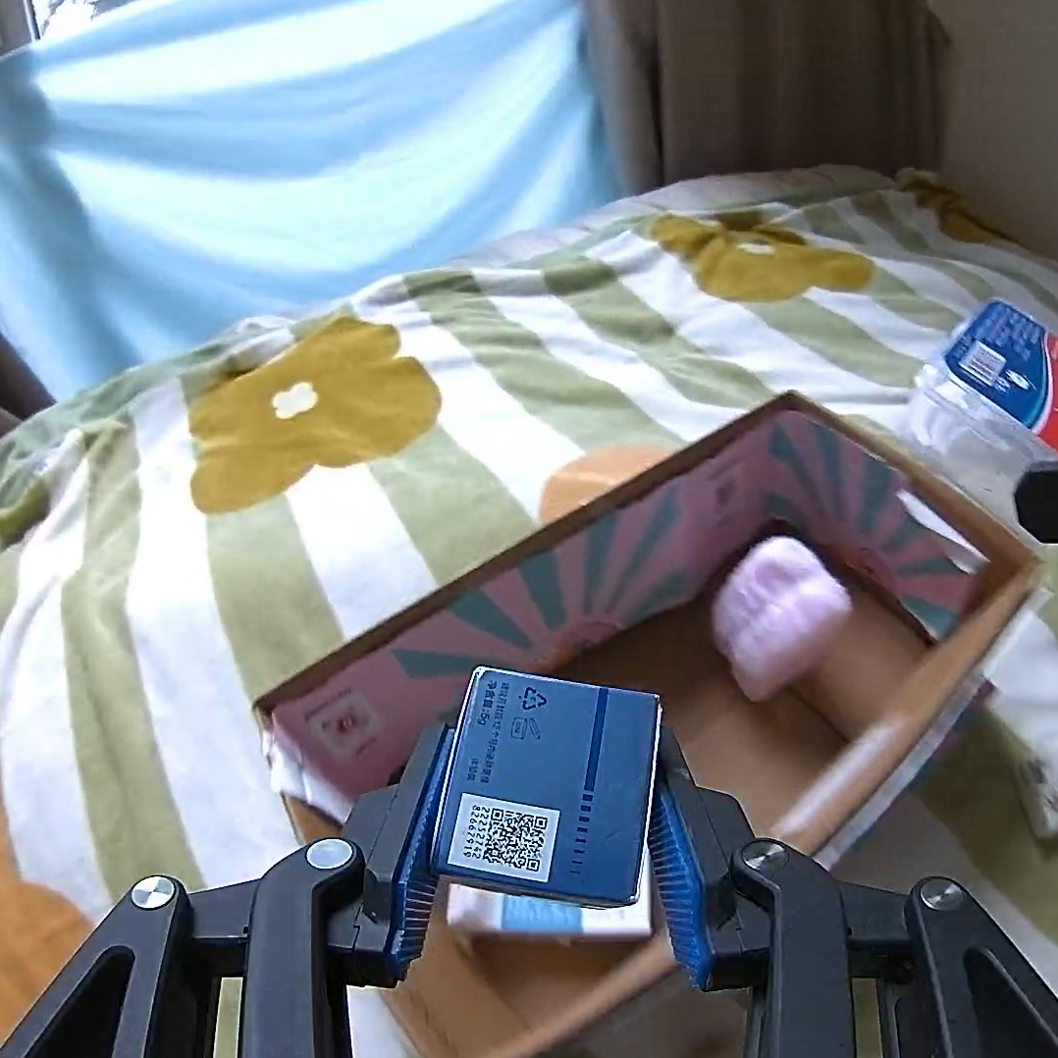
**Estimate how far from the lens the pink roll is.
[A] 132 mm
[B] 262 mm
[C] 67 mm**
B

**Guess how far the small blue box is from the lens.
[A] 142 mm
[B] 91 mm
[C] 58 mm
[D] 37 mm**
B

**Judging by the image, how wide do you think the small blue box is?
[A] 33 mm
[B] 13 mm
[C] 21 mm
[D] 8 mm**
A

